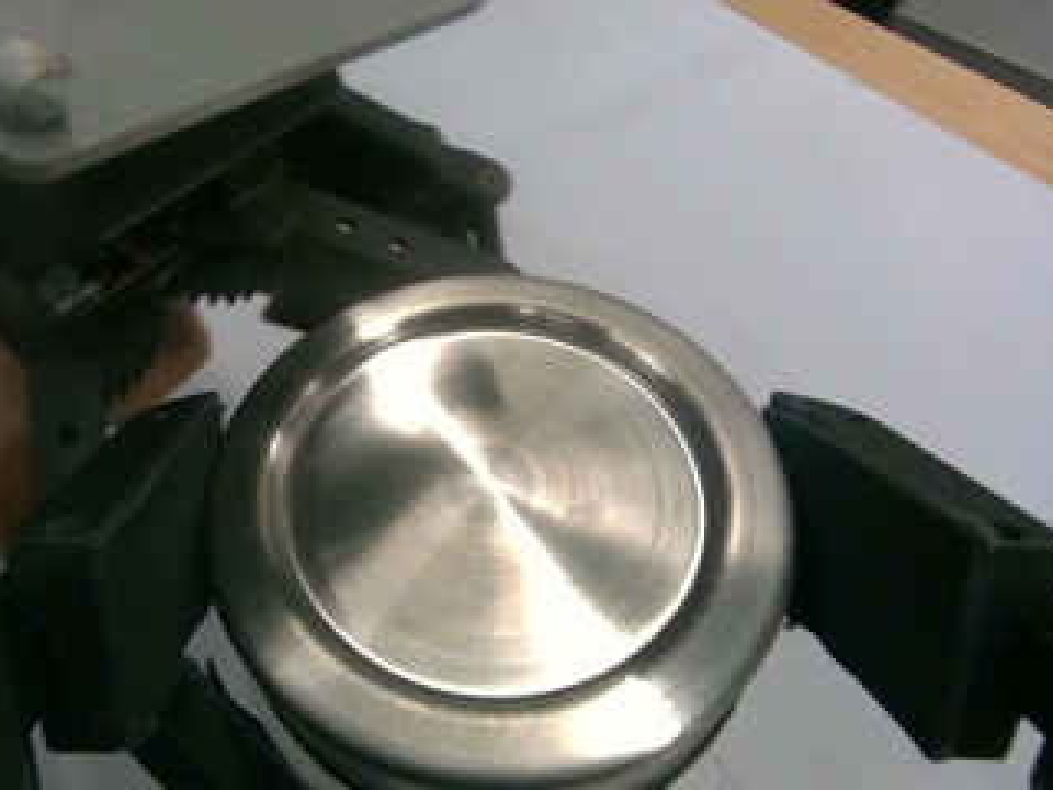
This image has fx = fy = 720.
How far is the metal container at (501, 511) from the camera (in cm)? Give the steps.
Actual span ≈ 6.4 cm
Edges: (211, 535), (790, 528)
Span in pixels = √((790 - 211)² + (535 - 528)²) = 579 px
Depth = focal length · actual span / span in pixels = 720 · 6.4 / 579 = 8.0 cm
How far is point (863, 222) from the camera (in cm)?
32.8
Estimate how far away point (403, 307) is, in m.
0.092
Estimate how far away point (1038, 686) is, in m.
0.063
